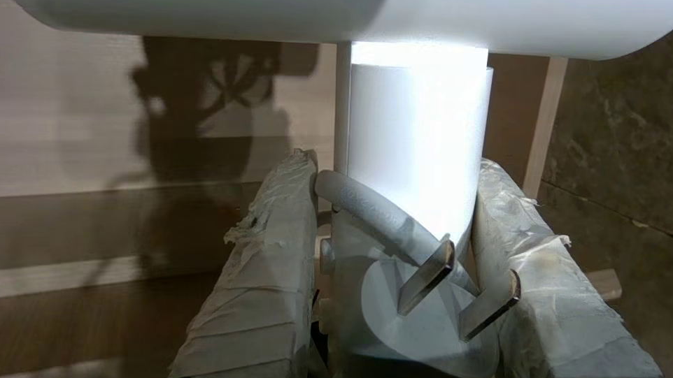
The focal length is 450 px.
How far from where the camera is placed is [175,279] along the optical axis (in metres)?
0.301

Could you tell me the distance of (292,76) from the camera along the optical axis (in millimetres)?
390

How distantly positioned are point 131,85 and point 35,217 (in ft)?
0.389

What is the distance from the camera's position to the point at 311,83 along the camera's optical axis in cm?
40.0

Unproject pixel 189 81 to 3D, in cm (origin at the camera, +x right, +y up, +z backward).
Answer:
(-11.7, 8.6, -36.4)

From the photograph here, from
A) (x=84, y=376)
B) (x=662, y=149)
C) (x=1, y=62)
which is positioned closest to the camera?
(x=84, y=376)

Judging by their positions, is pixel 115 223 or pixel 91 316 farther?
pixel 115 223

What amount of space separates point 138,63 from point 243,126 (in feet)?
0.307

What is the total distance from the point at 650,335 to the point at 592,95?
233 millimetres

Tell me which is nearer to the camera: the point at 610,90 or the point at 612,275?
the point at 612,275

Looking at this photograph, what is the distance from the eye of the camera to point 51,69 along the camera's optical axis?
329 mm

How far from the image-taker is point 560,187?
1.591ft

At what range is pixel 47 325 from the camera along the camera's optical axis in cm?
25.2

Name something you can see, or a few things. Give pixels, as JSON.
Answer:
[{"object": "plug", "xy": [421, 311]}]

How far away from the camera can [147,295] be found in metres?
0.283

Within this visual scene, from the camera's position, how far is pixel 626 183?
0.409m

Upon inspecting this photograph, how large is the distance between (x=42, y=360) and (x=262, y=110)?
240 millimetres

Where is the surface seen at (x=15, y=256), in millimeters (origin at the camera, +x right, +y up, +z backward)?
(-202, -42, -288)
